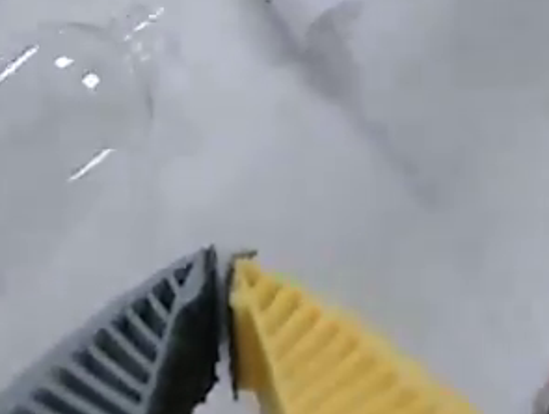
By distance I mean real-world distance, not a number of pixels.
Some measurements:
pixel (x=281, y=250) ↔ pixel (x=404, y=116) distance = 0.056 metres
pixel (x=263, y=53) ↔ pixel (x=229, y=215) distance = 0.052 metres
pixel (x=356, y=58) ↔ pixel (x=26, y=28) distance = 0.104 metres
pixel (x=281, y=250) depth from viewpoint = 0.245 metres
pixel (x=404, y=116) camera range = 0.256 metres
